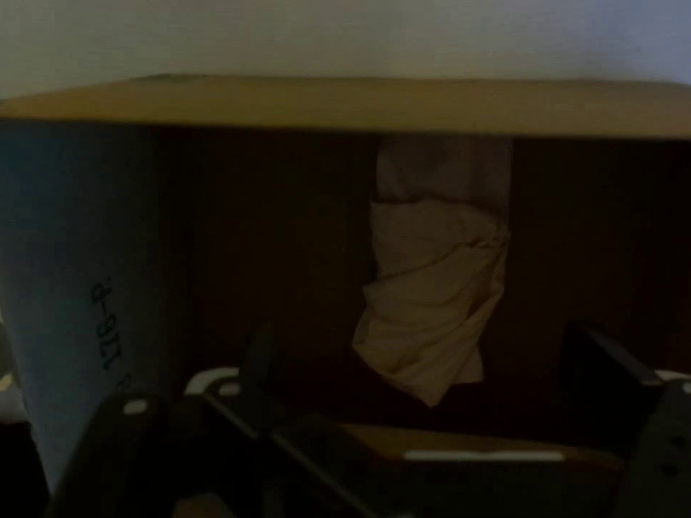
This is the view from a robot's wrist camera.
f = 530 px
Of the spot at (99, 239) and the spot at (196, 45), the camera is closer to the spot at (99, 239).
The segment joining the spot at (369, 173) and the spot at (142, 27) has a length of 25 cm.
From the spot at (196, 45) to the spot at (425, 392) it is 41 cm.
